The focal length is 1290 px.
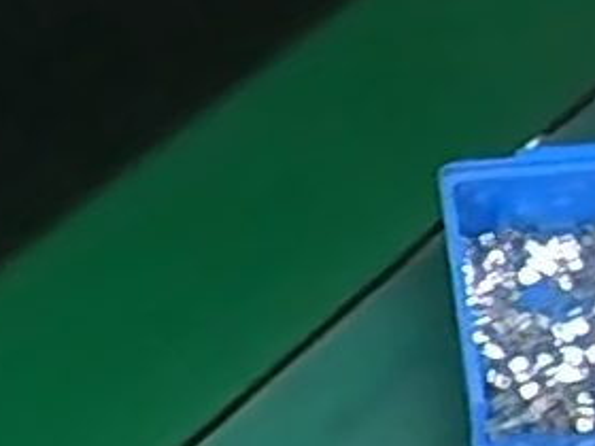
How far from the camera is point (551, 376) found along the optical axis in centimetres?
59.5

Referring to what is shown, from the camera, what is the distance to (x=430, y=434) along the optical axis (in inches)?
21.88

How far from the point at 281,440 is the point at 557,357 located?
0.139 meters

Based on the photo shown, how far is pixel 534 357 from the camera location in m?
0.603

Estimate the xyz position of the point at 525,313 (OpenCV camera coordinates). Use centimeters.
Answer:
(11.0, 4.3, 61.4)

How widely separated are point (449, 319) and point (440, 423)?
0.046 meters

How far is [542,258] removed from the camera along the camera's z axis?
629 millimetres

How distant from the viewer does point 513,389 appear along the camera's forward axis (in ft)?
1.937

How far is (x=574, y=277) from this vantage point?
24.61 inches

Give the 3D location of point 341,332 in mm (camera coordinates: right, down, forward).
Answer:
(19, 49, 576)

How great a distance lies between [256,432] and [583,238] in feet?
0.644

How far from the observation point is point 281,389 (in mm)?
571

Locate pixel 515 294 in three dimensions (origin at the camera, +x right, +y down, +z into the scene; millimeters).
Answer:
(106, 35, 621)

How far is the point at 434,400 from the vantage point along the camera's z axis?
557 mm

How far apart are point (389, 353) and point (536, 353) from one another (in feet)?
0.267

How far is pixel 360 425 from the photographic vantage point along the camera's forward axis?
22.05 inches
